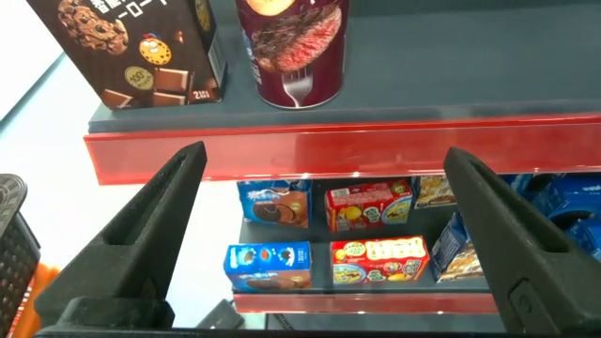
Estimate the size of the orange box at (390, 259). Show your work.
Actual size ≈ 14.8 cm
Edges: (332, 263), (428, 257)
Size in the image = √((428 - 332)² + (263 - 257)²) = 96 px
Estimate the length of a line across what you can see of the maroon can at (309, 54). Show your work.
Actual size ≈ 6.1 cm
Edges: (249, 54), (344, 54)
Size in the image = 344 - 249 = 95 px
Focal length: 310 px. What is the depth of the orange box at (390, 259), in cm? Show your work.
Depth = focal length · actual size / size in the image = 310 · 14.8 / 96 = 47.8 cm
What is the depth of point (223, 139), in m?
0.212
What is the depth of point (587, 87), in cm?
20.8
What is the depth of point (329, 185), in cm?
60.0
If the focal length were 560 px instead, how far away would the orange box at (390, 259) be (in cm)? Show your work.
Depth = focal length · actual size / size in the image = 560 · 14.8 / 96 = 86.3 cm
